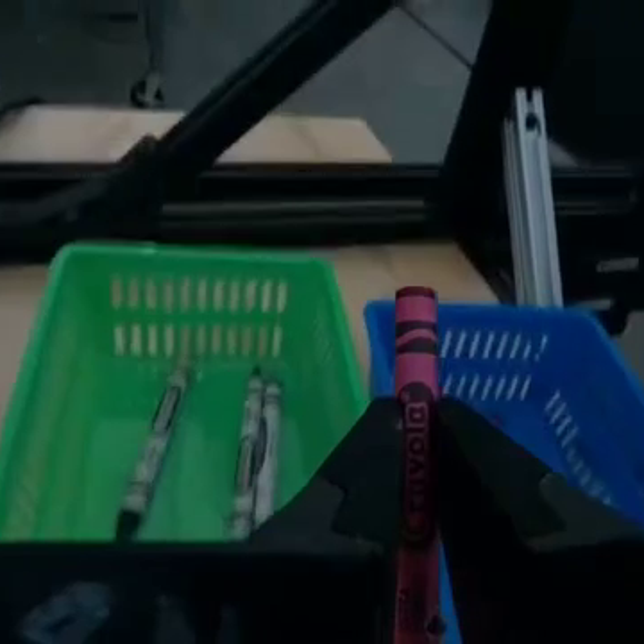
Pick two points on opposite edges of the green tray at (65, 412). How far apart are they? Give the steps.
Physical size ≈ 11.0 cm
Edges: (13, 395), (364, 395)
Apparent size = 364 − 13 = 351 px
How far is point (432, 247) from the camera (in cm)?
38.6
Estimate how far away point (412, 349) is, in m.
0.10
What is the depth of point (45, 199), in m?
0.29
